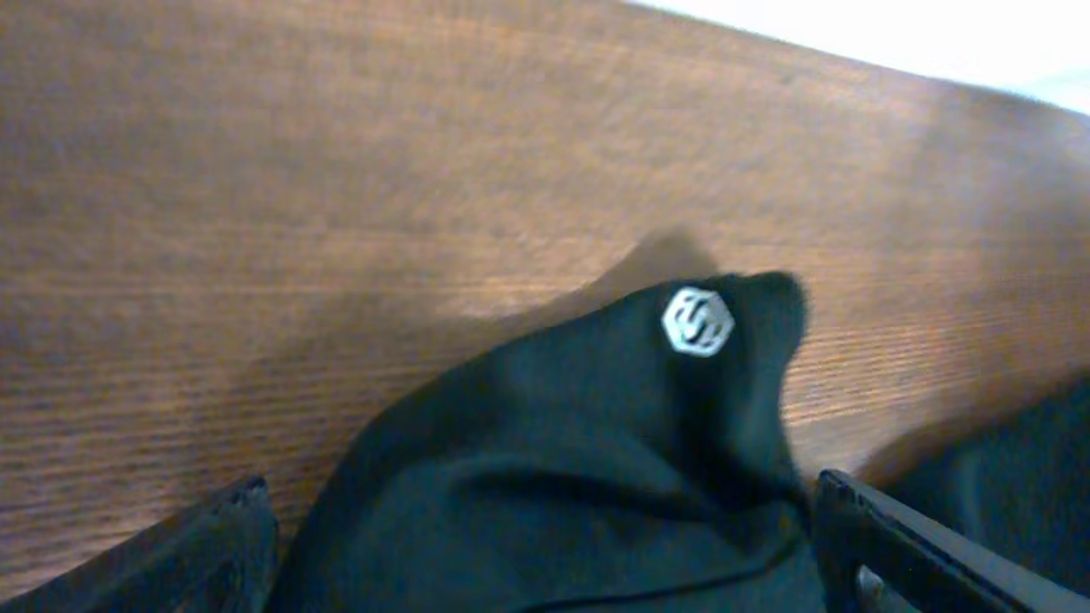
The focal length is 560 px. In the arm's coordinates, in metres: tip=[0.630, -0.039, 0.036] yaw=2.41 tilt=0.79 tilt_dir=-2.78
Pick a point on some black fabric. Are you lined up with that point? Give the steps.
Black fabric: at (573, 482)
Where the gripper would land if lowered straight down: (478, 487)
Gap right in the picture ≈ 0.023 m
Gap up in the picture ≈ 0.001 m
Picture right, in the arm's axes = (cos(yaw), sin(yaw)) = (cos(2.41), sin(2.41)) = (-0.744, 0.668)
Picture up, in the arm's axes = (-sin(yaw), cos(yaw)) = (-0.668, -0.744)
Move = gap right × picture right + gap up × picture up = 0.023 × (-0.744, 0.668) + 0.001 × (-0.668, -0.744) = (-0.018, 0.015) m
Target = tip + move = (0.630, -0.039) + (-0.018, 0.015) = (0.612, -0.024) m
Distance to move = √((-0.018)² + 0.015²) = 0.023 m
Lined up (within 0.02 m)? 0.023 ≥ 0.02, so no
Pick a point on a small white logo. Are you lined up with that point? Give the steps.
Small white logo: at (699, 322)
Where the gripper would land if lowered straight down: (478, 487)
Gap right in the picture ≈ 0.059 m
Gap up in the picture ≈ 0.042 m
Picture right, in the arm's axes = (cos(yaw), sin(yaw)) = (cos(2.41), sin(2.41)) = (-0.744, 0.668)
Picture up, in the arm's axes = (-sin(yaw), cos(yaw)) = (-0.668, -0.744)
Move = gap right × picture right + gap up × picture up = 0.059 × (-0.744, 0.668) + 0.042 × (-0.668, -0.744) = (-0.072, 0.008) m
Target = tip + move = (0.630, -0.039) + (-0.072, 0.008) = (0.558, -0.031) m
Distance to move = √((-0.072)² + 0.008²) = 0.072 m
Lined up (within 0.02 m)? 0.072 ≥ 0.02, so no
